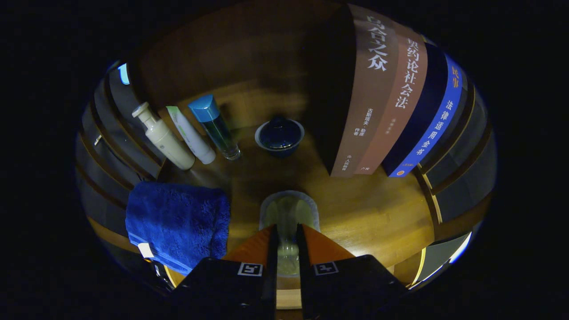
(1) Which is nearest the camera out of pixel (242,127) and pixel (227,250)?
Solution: pixel (227,250)
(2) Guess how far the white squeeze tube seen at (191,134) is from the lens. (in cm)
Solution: 18.9 cm
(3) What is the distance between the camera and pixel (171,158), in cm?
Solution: 21.0 cm
